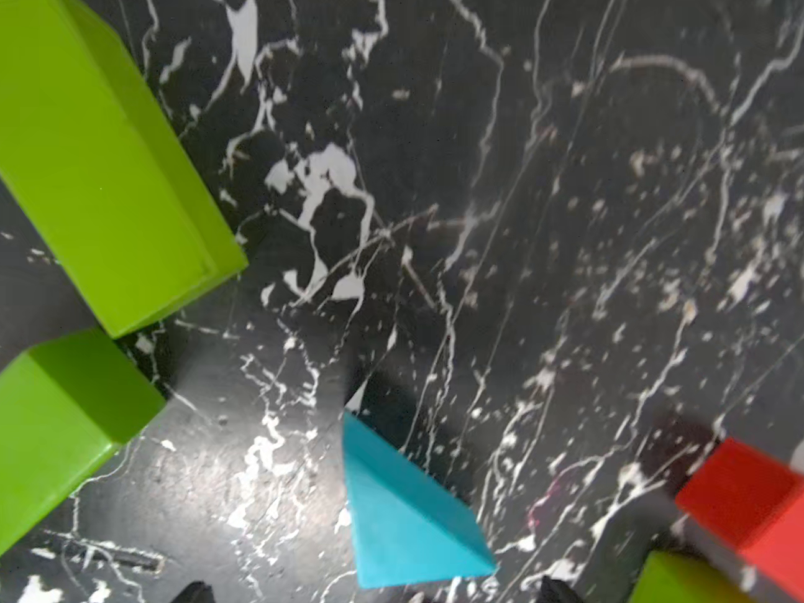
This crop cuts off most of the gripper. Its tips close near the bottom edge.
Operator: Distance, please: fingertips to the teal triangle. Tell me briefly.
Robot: About 2.1 centimeters from the teal triangle.
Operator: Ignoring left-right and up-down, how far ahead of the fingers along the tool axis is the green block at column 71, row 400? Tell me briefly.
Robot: About 2.1 centimeters, forward only.
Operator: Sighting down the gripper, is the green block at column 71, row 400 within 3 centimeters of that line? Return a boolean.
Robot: false
